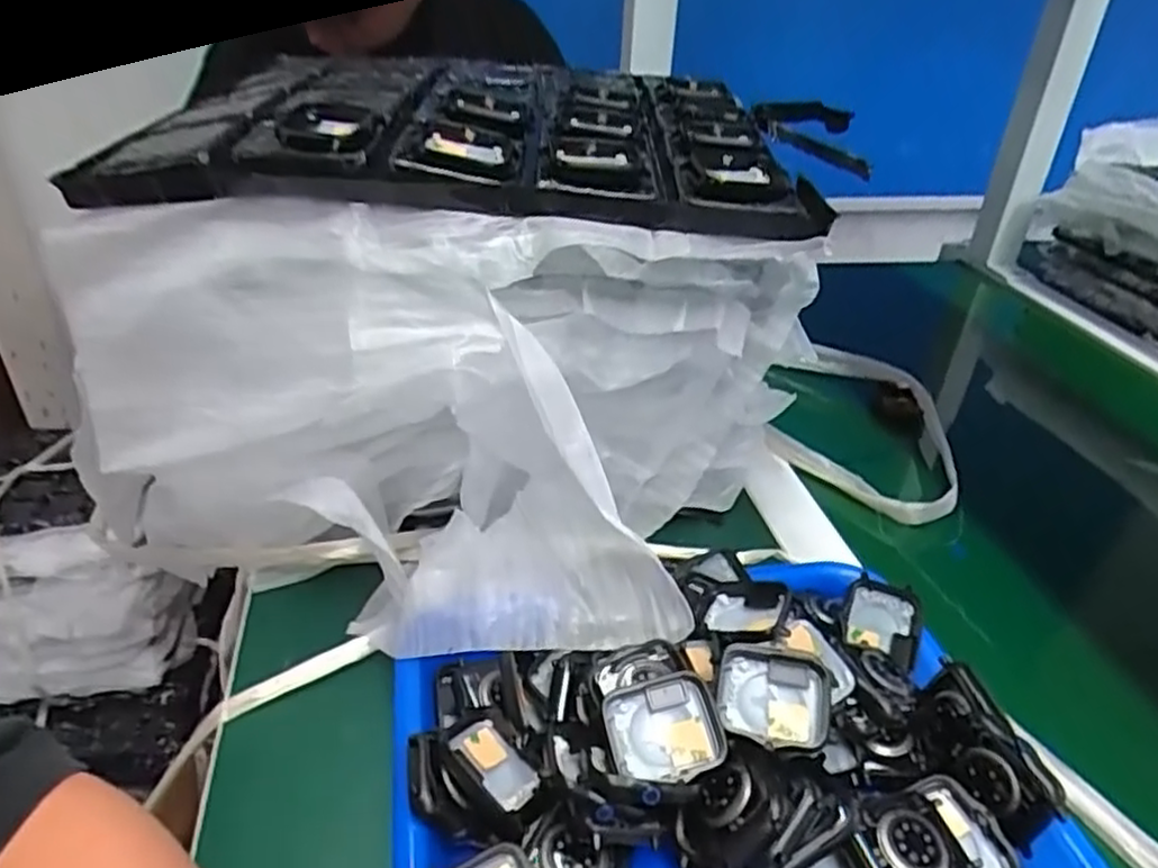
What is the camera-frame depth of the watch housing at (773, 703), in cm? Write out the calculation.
Edge pixels: (715, 696), (831, 696)
Physical span across the line of sight ≈ 4.6 cm
Apparent span = 831 − 715 = 116 px
Focal length ≈ 780 px
Depth = focal length × physical span / apparent span = 780 × 4.6 / 116 = 30.9 cm
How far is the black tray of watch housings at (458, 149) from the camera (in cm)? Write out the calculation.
Edge pixels: (115, 144), (869, 175)
Physical span across the line of sight ≈ 41.8 cm
Apparent span = √((869 − 115)² + (175 − 144)²) = 755 px
Depth = focal length × physical span / apparent span = 780 × 41.8 / 755 = 43.2 cm
